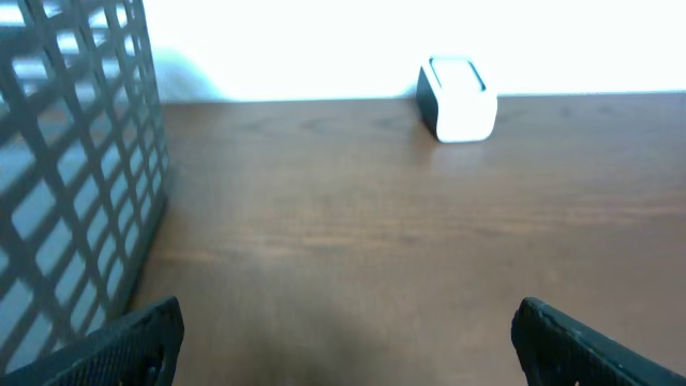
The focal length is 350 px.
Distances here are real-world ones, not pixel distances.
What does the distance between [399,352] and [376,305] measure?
42mm

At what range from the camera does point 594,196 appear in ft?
1.368

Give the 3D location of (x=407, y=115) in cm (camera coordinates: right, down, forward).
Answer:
(10.2, -12.7, 56.6)

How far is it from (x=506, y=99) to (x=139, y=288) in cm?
64.4

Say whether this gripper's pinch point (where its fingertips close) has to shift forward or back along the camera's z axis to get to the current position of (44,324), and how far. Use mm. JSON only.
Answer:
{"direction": "forward", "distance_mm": 59}

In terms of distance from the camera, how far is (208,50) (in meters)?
0.491

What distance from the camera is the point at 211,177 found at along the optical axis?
0.405 meters

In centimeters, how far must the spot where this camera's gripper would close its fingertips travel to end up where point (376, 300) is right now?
19.9

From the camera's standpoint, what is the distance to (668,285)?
31.4 centimetres

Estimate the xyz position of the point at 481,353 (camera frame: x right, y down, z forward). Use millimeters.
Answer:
(100, 117, 254)

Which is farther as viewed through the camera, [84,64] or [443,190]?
[443,190]

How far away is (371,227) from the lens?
0.353 metres

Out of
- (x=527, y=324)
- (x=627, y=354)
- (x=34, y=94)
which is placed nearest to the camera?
(x=627, y=354)

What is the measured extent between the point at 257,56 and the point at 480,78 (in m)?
0.317

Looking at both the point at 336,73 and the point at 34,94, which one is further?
the point at 336,73

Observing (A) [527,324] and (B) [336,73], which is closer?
(A) [527,324]

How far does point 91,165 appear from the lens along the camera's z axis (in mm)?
193

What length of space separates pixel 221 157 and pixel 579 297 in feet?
1.339

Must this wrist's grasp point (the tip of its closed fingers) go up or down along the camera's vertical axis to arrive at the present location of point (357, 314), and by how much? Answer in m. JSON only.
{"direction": "down", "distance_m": 0.062}

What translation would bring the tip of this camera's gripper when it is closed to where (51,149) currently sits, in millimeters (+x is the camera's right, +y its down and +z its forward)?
(-134, -54, 63)

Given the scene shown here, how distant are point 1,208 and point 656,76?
90.0cm

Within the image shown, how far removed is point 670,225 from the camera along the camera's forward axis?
1.254 ft

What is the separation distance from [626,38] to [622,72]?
6.6cm

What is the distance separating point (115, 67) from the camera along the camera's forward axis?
0.730 ft

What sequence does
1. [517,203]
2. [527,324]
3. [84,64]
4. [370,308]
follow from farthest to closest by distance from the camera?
[517,203] > [370,308] > [84,64] > [527,324]

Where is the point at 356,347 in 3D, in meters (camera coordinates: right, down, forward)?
(0.008, 0.112, 0.253)

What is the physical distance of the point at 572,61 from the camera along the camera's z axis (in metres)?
0.595
